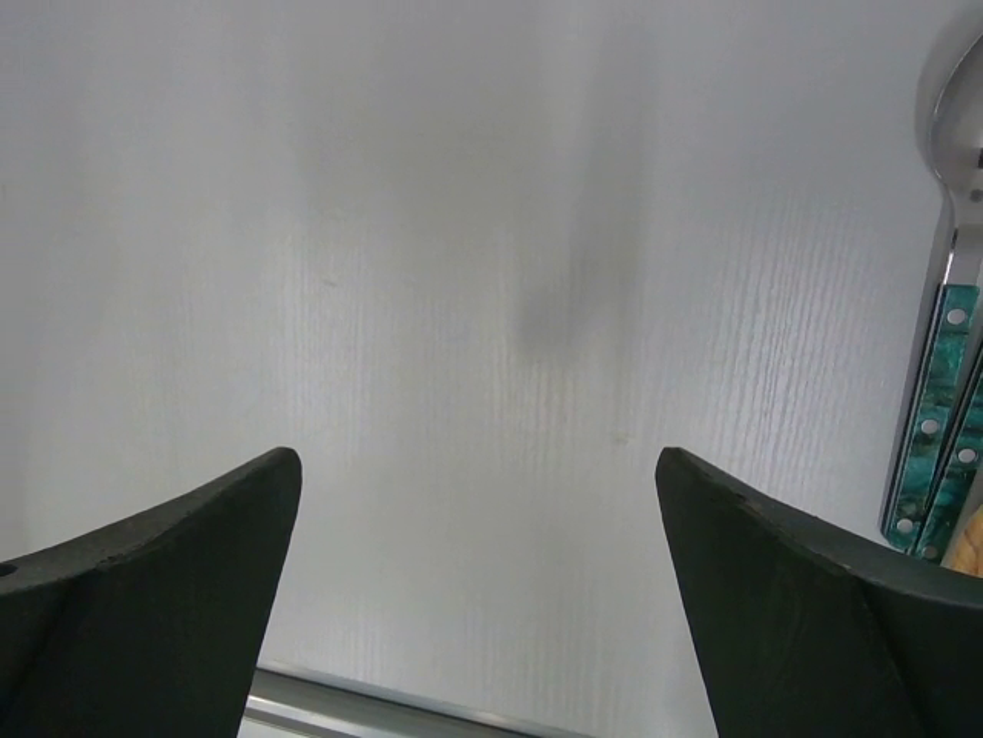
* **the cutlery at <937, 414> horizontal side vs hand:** Right
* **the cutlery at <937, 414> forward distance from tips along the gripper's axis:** 66 millimetres
